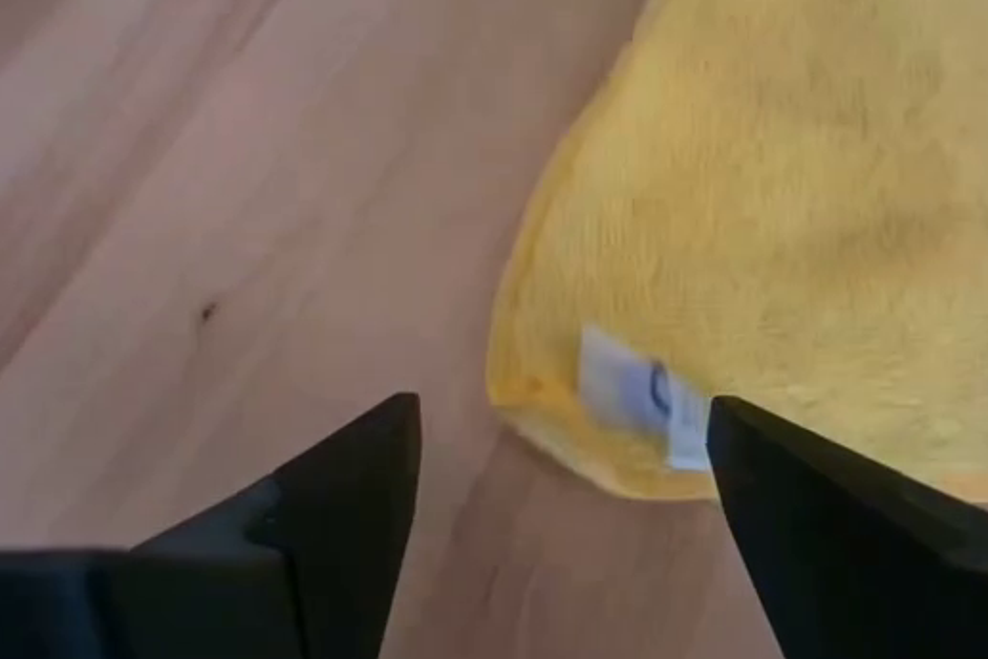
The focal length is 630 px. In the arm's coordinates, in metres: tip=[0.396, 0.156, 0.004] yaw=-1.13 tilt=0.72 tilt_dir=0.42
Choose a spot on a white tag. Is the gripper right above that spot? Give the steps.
White tag: pixel (637, 398)
Going straight down, the gripper lands at: (565, 447)
Offset right in the image: about 0.014 m
Offset up in the image: about 0.009 m
Image right, in the arm's axes = (cos(yaw), sin(yaw)) = (cos(-1.13), sin(-1.13)) = (0.427, -0.904)
Image up, in the arm's axes = (-sin(yaw), cos(yaw)) = (0.904, 0.427)
Move = offset right * image right + offset up * image up = 0.014 * (0.427, -0.904) + 0.009 * (0.904, 0.427) = (0.014, -0.009) m
New position = tip + move = (0.396, 0.156) + (0.014, -0.009) = (0.410, 0.147) m
Distance to move = sqrt(0.014^2 + (-0.009)^2) = 0.017 m
Lined up (within 0.02 m)? 0.017 < 0.02, so yes
